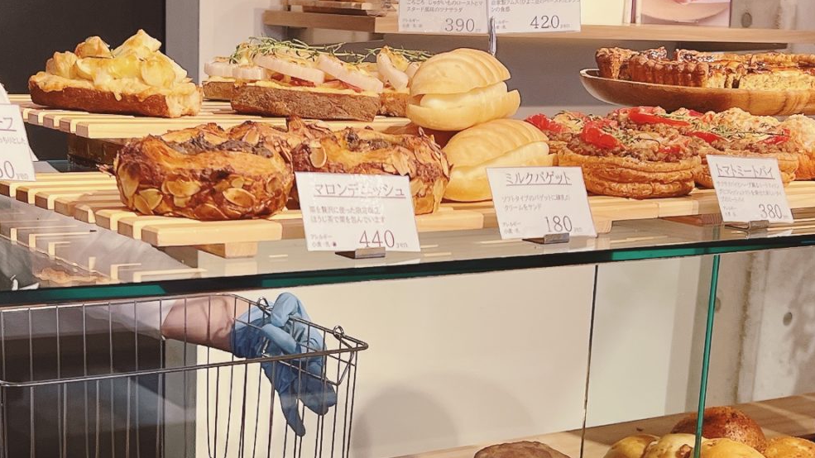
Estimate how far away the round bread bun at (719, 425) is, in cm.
183.4
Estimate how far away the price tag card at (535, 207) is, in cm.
131.5
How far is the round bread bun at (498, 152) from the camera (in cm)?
149.2
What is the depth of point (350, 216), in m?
1.212
